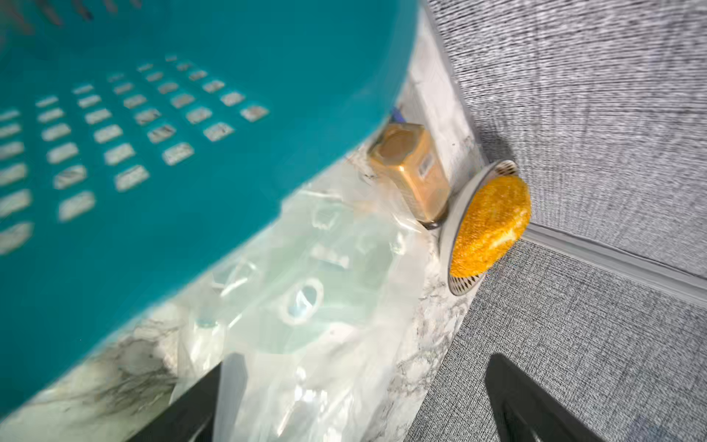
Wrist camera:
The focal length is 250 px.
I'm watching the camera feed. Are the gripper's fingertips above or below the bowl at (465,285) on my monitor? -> below
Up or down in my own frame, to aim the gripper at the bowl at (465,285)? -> down
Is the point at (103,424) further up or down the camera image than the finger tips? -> down
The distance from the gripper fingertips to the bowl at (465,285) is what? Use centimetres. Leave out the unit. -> 36.2
